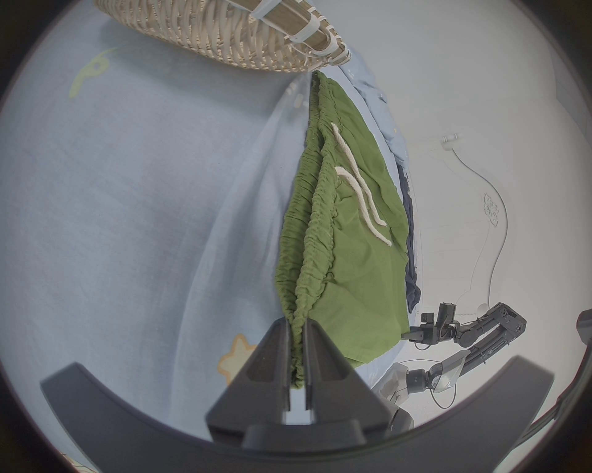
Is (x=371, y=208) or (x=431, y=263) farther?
(x=431, y=263)

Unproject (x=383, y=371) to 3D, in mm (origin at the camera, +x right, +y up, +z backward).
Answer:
(219, -337, -292)

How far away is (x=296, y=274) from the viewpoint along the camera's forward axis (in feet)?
0.35

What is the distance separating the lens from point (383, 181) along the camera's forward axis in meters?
0.23

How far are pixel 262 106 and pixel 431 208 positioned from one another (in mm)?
1217

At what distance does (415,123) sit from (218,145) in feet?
6.57

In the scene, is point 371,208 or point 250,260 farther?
point 371,208

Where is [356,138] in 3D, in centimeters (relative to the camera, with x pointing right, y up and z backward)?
(8.0, 13.0, -18.2)

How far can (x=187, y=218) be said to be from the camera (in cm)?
7.2

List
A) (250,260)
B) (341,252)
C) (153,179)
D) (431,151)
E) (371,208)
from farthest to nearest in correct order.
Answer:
(431,151) > (371,208) > (341,252) > (250,260) > (153,179)

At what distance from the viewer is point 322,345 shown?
0.219ft

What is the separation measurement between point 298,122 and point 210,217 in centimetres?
13.4

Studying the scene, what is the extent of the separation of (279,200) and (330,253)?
0.184ft

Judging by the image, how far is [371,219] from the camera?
0.686 feet

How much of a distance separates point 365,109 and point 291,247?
643 millimetres

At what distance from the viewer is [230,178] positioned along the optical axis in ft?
0.30

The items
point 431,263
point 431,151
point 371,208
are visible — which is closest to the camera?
point 371,208

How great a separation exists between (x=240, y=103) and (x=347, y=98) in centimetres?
17.8

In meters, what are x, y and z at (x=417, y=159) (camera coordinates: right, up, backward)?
(0.990, 0.627, -1.031)

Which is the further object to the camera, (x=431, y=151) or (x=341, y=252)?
(x=431, y=151)

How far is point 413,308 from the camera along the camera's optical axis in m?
0.65

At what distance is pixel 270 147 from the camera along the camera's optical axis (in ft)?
0.39

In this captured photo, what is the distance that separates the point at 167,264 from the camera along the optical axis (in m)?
0.06
